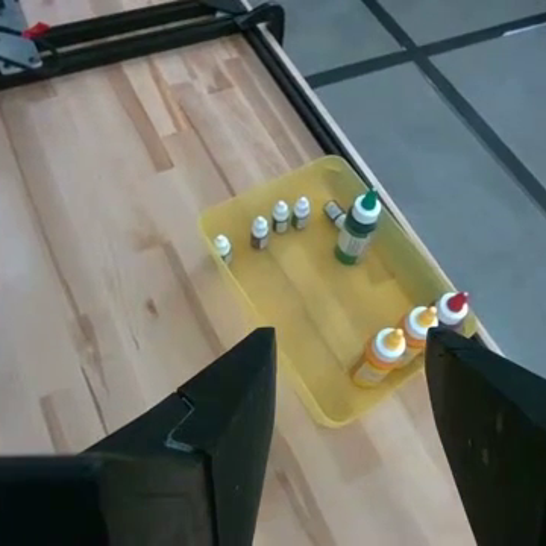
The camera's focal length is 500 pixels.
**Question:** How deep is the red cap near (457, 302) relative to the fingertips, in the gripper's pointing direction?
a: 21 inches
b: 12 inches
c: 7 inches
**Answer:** b

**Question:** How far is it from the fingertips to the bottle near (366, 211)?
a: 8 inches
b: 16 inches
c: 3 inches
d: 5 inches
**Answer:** b

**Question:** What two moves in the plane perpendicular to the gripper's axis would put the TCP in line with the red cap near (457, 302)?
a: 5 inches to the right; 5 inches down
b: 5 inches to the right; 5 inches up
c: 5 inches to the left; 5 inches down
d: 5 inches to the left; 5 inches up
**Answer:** a

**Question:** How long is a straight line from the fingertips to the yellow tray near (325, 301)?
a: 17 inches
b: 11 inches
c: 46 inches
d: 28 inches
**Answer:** a

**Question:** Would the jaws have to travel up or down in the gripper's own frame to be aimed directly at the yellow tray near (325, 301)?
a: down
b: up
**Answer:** a

